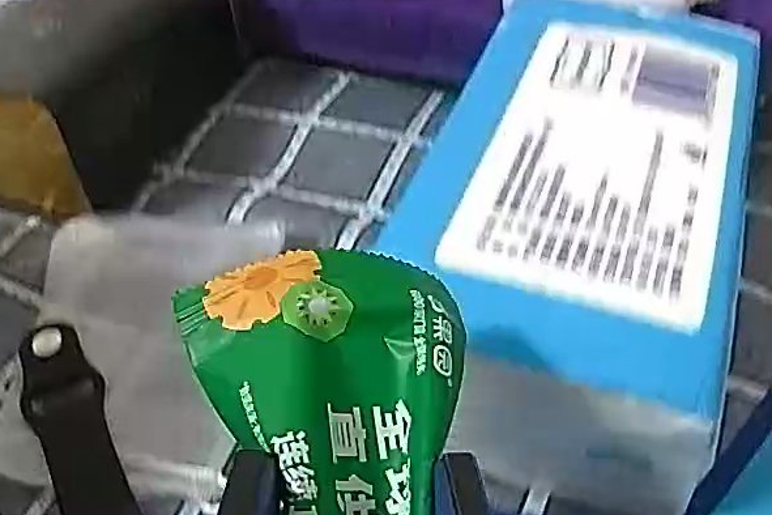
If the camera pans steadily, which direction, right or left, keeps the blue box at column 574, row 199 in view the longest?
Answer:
Right
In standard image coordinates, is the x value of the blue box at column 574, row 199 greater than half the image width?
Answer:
Yes
